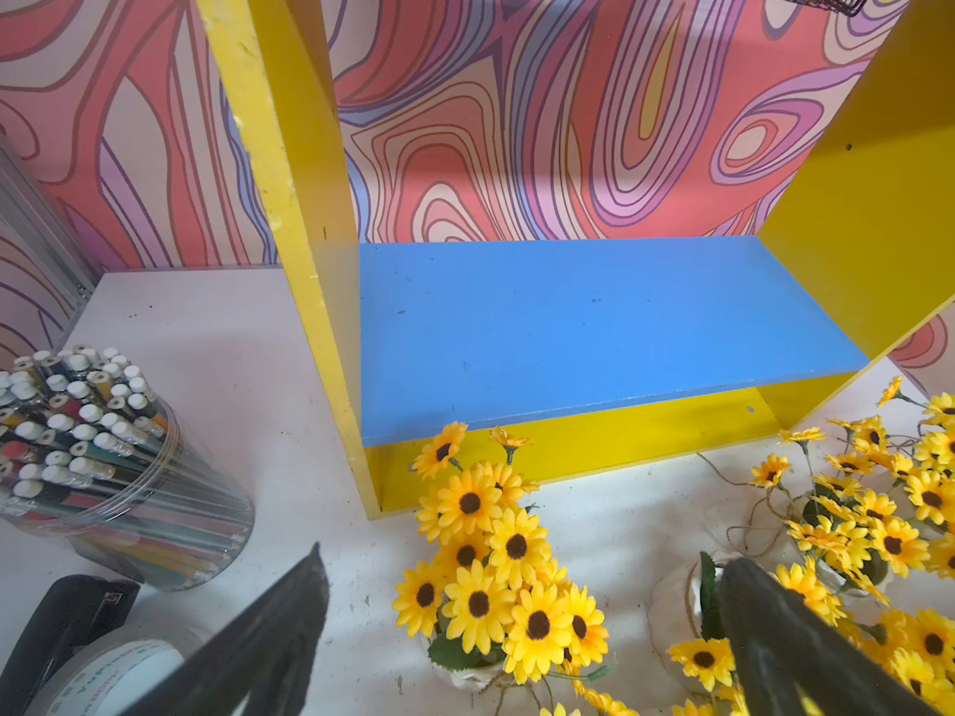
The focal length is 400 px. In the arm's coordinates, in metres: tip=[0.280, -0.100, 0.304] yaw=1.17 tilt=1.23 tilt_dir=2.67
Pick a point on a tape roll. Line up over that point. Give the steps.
Tape roll: pixel (119, 676)
Spot straight below the gripper: (455, 687)
Gap right in the picture ~ -0.230 m
Gap up in the picture ~ 0.007 m
Picture right, in the arm's axes = (cos(yaw), sin(yaw)) = (cos(1.17), sin(1.17)) = (0.390, 0.921)
Picture up, in the arm's axes = (-sin(yaw), cos(yaw)) = (-0.921, 0.390)
Move = gap right * picture right + gap up * picture up = -0.230 * (0.390, 0.921) + 0.007 * (-0.921, 0.390) = (-0.096, -0.209) m
Target = tip + move = (0.280, -0.100) + (-0.096, -0.209) = (0.184, -0.309) m
Length of the move = sqrt((-0.096)**2 + (-0.209)**2) = 0.230 m
Lined up before the move (within 0.02 m)? 0.230 >= 0.02, so no
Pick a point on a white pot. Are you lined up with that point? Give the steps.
White pot: pixel (668, 613)
Spot straight below the gripper: (455, 687)
Gap right in the picture ~ 0.173 m
Gap up in the picture ~ 0.051 m
Picture right, in the arm's axes = (cos(yaw), sin(yaw)) = (cos(1.17), sin(1.17)) = (0.390, 0.921)
Picture up, in the arm's axes = (-sin(yaw), cos(yaw)) = (-0.921, 0.390)
Move = gap right * picture right + gap up * picture up = 0.173 * (0.390, 0.921) + 0.051 * (-0.921, 0.390) = (0.020, 0.179) m
Target = tip + move = (0.280, -0.100) + (0.020, 0.179) = (0.300, 0.079) m
Length of the move = sqrt(0.020**2 + 0.179**2) = 0.180 m
Lined up (within 0.02 m)? 0.180 >= 0.02, so no
